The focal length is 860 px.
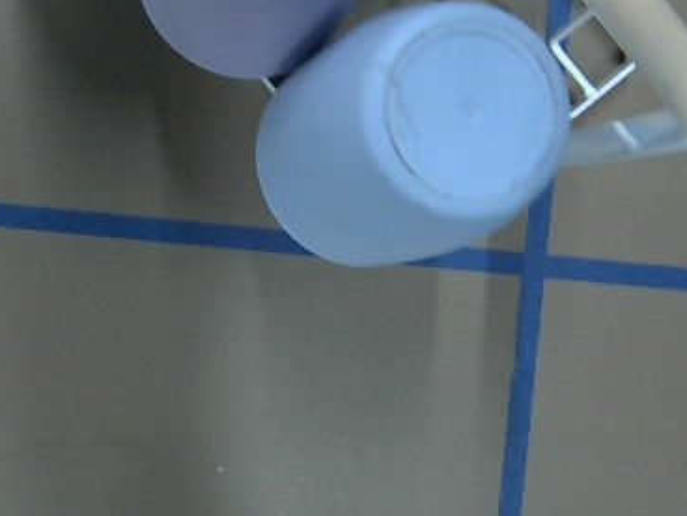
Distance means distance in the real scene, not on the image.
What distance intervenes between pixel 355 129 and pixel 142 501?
0.226 meters

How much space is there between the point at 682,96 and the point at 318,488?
0.237m

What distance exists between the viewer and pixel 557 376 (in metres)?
0.376

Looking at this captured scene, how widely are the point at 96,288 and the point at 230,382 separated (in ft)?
0.225

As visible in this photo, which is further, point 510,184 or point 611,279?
point 611,279

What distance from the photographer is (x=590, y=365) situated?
1.237 ft

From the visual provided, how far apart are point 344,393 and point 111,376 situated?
9.8 centimetres

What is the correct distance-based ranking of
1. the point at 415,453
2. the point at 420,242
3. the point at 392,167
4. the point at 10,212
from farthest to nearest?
the point at 415,453, the point at 10,212, the point at 420,242, the point at 392,167

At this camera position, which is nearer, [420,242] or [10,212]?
[420,242]

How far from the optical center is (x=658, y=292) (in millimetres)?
377

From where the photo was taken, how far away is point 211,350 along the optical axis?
0.363 metres

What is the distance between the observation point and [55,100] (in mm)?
348

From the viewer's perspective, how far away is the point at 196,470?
36.7cm

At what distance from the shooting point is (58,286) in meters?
0.355

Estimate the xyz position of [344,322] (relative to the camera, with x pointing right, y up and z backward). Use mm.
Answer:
(0, -27, -367)

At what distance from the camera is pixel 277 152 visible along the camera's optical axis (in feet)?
0.863

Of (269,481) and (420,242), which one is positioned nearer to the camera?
(420,242)

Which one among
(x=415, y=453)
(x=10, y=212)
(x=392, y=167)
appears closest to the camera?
(x=392, y=167)

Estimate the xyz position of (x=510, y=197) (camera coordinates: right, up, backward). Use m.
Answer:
(0.040, 0.015, -0.207)

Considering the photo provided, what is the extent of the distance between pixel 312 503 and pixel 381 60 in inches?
8.98

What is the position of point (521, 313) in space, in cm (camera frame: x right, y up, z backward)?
(7.5, -2.3, -37.3)

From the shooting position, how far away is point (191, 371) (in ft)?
1.191

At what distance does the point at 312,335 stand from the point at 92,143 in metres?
0.122
